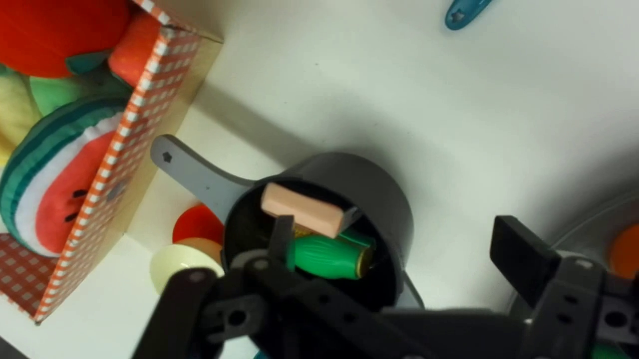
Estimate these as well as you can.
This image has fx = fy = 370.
At what distance from the camera does point [554, 54] appear?
Answer:
About 0.222 meters.
Q: distance between point [197, 69] and the pot near [377, 191]?
Answer:
About 0.147 meters.
0.053 meters: is point [294, 282] farther than that from the camera?
Answer:
Yes.
For this image, is point [426, 63] less than 0.1 meters away from the camera?
Answer:
No.
depth of the pot near [377, 191]
Answer:
About 0.228 meters.
How much distance lies between point [294, 282] and point [525, 278], point to point?
Answer:
About 0.088 meters.
Determine the additional camera distance of point [275, 165] over point [197, 69].
Answer:
About 0.047 meters.
